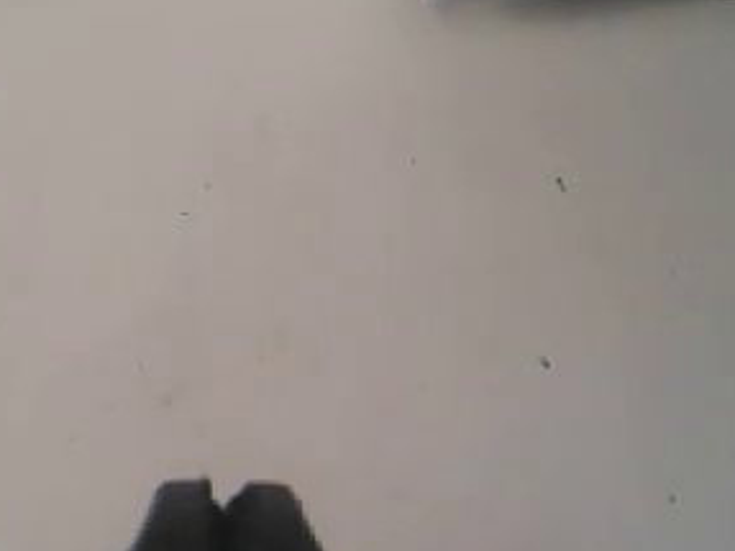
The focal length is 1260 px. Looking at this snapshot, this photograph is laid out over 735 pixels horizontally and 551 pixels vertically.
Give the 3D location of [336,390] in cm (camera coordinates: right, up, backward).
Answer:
(-1.1, -4.0, -43.9)

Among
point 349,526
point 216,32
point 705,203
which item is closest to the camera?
point 349,526

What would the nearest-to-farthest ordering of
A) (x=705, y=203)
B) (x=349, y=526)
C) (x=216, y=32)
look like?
1. (x=349, y=526)
2. (x=705, y=203)
3. (x=216, y=32)

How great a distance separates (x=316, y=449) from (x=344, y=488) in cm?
1.7

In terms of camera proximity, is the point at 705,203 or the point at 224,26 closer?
the point at 705,203

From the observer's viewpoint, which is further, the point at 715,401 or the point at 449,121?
the point at 449,121

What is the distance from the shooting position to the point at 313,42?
0.538 meters

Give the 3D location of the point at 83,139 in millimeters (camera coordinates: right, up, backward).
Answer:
(-118, 56, -513)

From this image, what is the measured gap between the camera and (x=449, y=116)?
1.669ft

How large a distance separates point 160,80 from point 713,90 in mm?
222

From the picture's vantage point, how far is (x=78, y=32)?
55.0 centimetres

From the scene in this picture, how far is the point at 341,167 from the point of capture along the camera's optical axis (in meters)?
0.497

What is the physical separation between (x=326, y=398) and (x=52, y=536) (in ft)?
0.340

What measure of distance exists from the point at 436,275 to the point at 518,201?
45 millimetres

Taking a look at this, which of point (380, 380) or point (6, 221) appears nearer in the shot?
point (380, 380)

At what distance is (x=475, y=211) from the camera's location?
481 mm

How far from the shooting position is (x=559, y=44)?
52.8cm

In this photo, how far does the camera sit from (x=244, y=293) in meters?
0.464

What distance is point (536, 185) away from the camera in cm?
48.6

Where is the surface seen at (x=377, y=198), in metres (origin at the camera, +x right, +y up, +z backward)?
(0.004, 0.030, -0.487)

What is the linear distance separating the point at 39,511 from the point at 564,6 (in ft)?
0.978

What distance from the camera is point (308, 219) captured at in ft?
1.585
